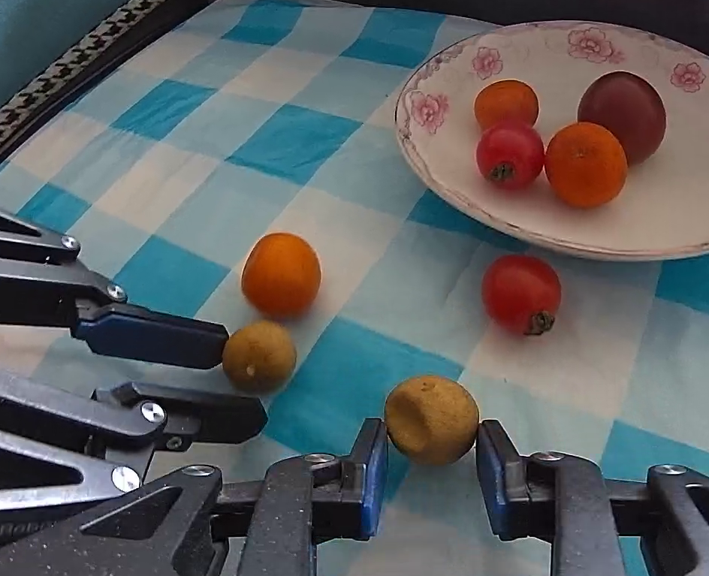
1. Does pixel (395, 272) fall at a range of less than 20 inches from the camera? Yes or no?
yes
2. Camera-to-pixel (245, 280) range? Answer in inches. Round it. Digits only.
8
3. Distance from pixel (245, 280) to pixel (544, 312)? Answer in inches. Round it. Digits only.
4
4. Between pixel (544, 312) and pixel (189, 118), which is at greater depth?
pixel (189, 118)
